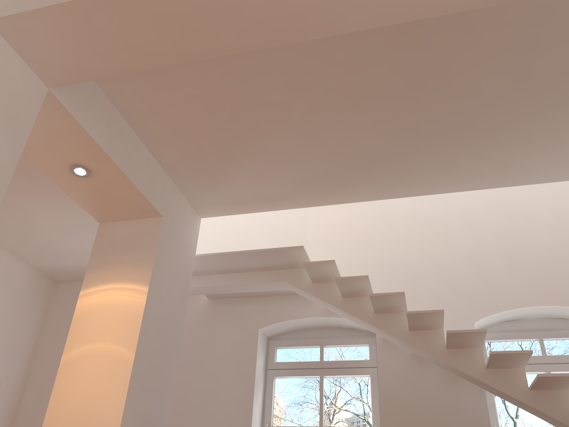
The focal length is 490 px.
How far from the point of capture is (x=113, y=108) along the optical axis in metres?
3.67

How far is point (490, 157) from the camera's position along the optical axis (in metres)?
4.00

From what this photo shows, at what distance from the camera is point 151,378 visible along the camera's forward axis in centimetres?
382

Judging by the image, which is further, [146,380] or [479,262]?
[479,262]

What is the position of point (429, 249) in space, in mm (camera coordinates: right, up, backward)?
(1631, -402, -5532)

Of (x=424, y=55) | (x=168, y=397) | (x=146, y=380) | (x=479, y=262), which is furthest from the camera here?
(x=479, y=262)

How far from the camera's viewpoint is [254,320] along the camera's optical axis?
5635mm

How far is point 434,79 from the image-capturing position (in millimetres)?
3331

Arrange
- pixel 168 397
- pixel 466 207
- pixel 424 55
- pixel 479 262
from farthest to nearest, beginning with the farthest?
pixel 466 207 > pixel 479 262 > pixel 168 397 > pixel 424 55

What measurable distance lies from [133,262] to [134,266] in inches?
1.6

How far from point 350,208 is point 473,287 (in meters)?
1.70

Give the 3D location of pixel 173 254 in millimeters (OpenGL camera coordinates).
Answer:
(-988, -367, -4371)

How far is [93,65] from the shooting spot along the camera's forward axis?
112 inches

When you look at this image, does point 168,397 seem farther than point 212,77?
Yes

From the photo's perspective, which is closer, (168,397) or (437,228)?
(168,397)

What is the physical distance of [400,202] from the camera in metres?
5.95

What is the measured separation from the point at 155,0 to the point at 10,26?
842 millimetres

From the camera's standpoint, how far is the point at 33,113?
287 centimetres

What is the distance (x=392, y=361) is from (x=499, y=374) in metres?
1.17

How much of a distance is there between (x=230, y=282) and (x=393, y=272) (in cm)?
182

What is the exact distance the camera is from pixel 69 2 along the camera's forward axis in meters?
2.49

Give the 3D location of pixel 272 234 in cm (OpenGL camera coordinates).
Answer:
(-15, -27, -618)

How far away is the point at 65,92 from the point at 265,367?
3759 millimetres
